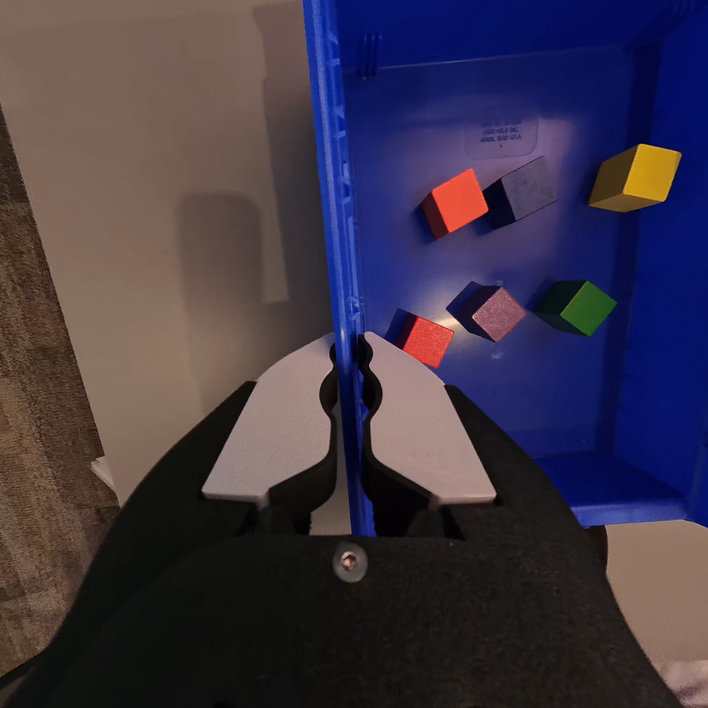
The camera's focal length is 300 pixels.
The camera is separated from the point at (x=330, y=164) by 9.8 centimetres.
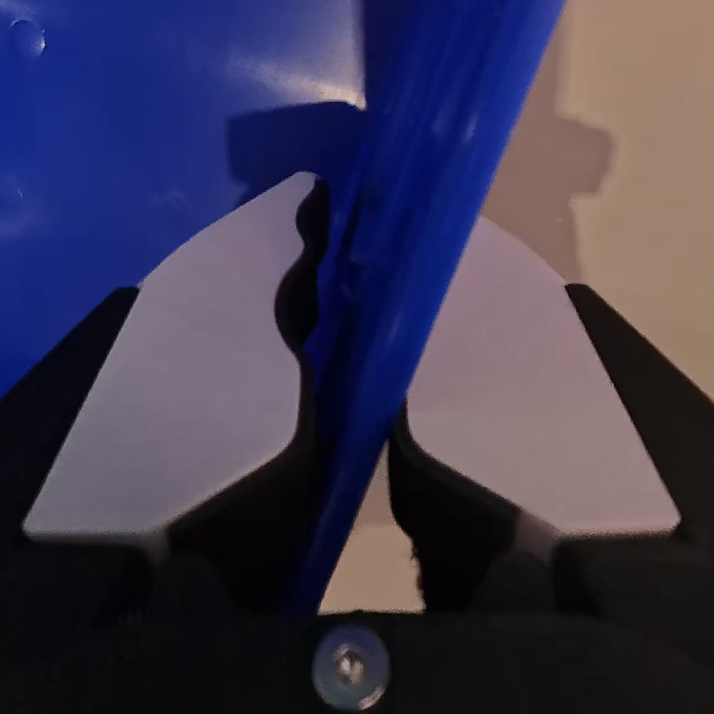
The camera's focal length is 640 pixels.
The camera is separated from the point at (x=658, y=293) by 17.4 centimetres.
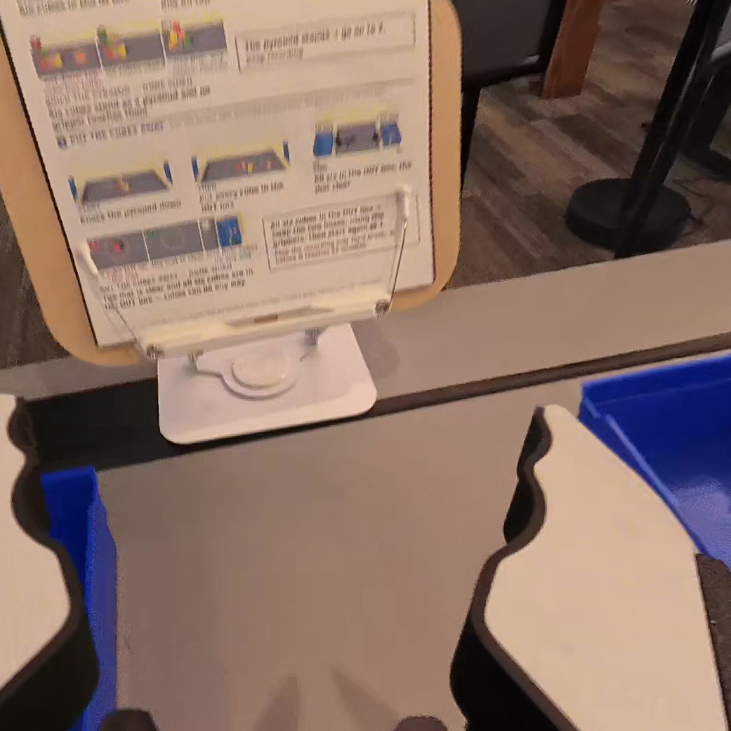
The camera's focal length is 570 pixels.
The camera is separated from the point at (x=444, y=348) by 65.4 centimetres.
